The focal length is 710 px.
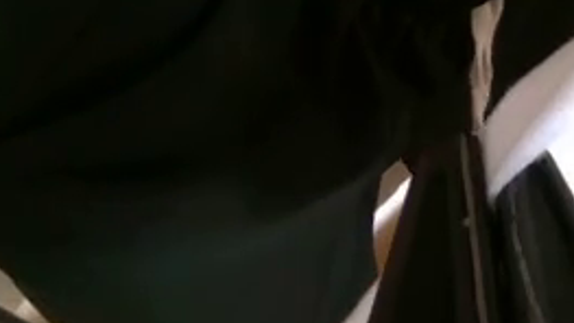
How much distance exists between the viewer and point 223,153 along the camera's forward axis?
27.9cm

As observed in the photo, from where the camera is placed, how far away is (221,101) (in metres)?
0.270

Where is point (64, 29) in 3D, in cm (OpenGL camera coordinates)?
(-6.4, 3.9, -22.9)

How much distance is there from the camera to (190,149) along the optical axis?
10.64 inches

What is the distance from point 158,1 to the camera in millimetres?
239

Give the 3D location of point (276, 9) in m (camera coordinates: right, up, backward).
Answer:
(-0.003, 0.055, -0.267)

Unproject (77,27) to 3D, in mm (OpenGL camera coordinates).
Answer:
(-61, 40, -231)

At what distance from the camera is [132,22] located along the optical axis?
0.783 ft

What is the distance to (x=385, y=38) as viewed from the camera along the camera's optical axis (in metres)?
0.314

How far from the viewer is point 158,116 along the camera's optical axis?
0.844 ft

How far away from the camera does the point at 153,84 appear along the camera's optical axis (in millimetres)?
251

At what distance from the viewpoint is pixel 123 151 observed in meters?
0.257
